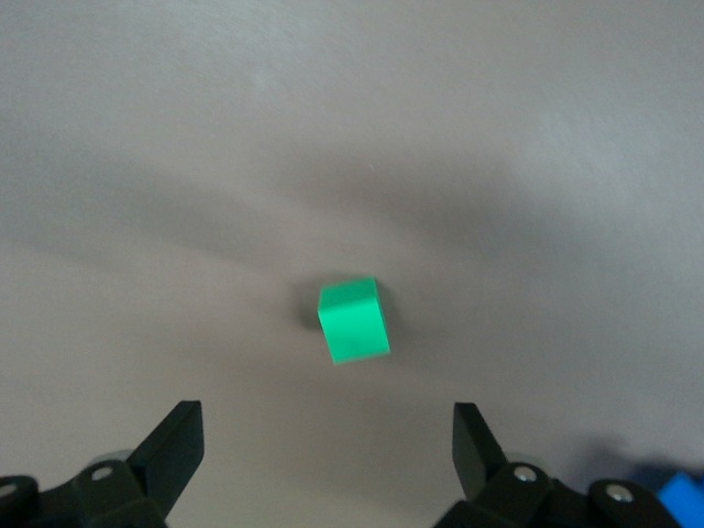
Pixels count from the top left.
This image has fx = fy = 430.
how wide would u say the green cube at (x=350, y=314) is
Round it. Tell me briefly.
Just about 0.03 m.

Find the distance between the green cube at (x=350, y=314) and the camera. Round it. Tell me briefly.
About 0.23 m.

